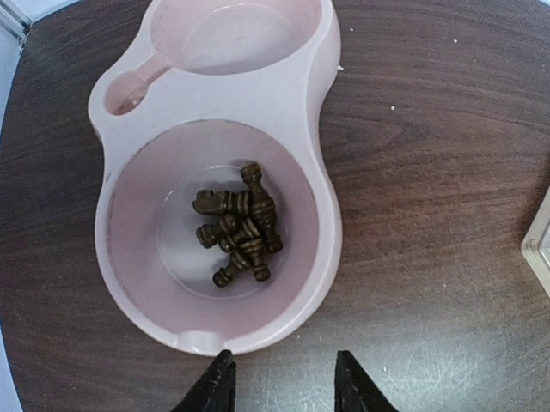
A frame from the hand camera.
additional distance point <420, 171> beyond point <313, 294>	2.3in.
closer to camera (point <73, 170> vs point <142, 136>)	Point <142, 136>.
point <207, 296> camera distance	7.3in.
point <116, 92> distance from lens	6.3in.
